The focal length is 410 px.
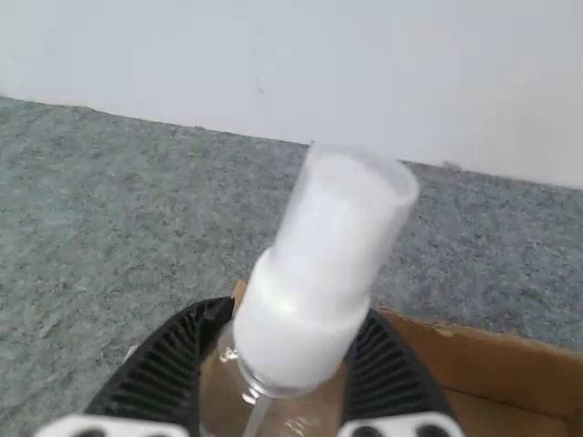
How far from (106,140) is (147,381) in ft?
1.241

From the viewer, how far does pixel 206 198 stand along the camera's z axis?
14.02 inches

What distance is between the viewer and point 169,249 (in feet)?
1.044

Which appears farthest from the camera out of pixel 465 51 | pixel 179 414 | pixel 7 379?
pixel 465 51

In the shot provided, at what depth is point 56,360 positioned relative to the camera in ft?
0.832

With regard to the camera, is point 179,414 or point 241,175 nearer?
point 179,414

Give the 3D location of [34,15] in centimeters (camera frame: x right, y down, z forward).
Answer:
(-25.8, -19.9, 39.7)

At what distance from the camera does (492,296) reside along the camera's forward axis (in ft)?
1.020

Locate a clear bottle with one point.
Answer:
(223, 391)

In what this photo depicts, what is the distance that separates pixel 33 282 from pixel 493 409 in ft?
1.032

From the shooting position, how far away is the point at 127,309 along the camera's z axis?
28.1cm

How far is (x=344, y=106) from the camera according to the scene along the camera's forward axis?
0.406 meters

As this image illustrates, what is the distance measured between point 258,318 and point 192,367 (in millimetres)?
18

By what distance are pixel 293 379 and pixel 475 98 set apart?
349 mm

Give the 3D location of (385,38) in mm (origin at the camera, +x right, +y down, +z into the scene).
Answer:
(74, -155, 353)

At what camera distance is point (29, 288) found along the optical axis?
0.291 meters

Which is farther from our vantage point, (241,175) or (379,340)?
(241,175)

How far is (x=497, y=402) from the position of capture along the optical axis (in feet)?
0.797
